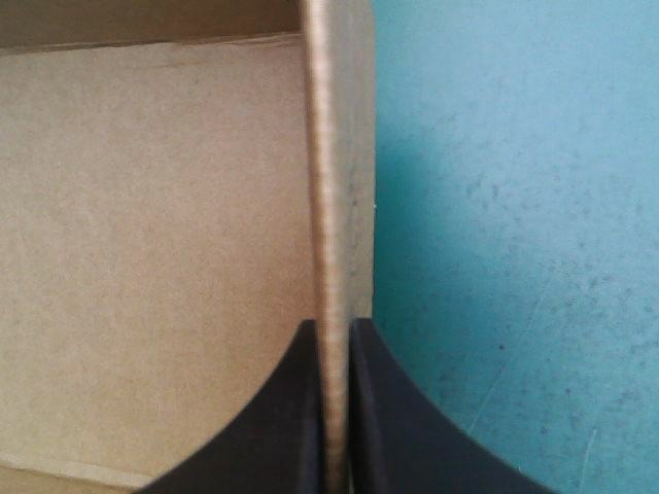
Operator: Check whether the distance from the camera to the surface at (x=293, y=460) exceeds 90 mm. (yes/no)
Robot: No.
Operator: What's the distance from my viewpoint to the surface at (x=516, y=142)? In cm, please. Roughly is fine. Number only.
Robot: 24
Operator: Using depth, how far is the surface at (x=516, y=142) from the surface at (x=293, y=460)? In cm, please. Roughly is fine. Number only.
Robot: 20
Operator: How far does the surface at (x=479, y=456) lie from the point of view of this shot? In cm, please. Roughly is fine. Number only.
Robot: 7
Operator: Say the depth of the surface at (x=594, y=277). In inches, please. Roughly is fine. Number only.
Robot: 9
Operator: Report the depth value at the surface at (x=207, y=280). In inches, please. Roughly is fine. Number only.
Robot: 8
